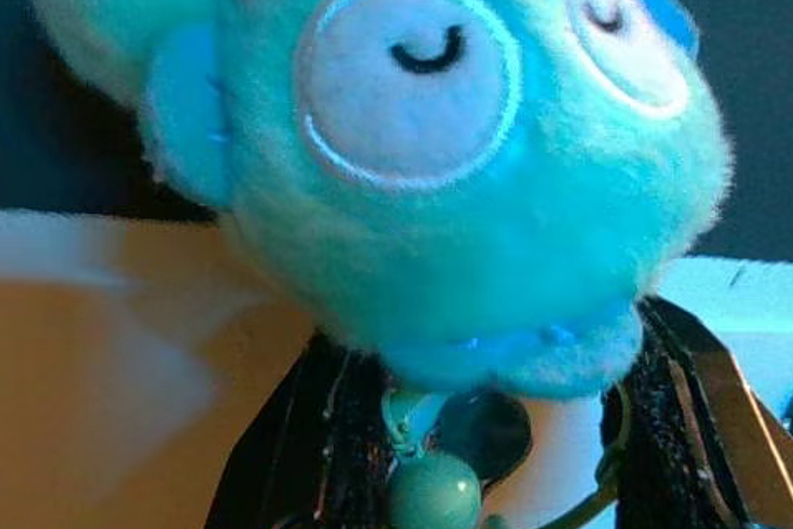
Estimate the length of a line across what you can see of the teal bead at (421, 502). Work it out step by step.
Real size ≈ 1.3 cm
Edge pixels: (387, 502), (480, 502)
Apparent size = 480 − 387 = 93 px
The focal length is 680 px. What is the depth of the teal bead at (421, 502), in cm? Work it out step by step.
Distance from the camera = focal length × real size ÷ apparent size = 680 × 1.3 ÷ 93 = 9.5 cm
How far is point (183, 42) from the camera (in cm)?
7.1
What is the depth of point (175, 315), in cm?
11.4
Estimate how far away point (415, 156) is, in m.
0.067
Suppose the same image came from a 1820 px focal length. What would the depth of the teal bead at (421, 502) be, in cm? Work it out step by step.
Distance from the camera = focal length × real size ÷ apparent size = 1820 × 1.3 ÷ 93 = 25.4 cm
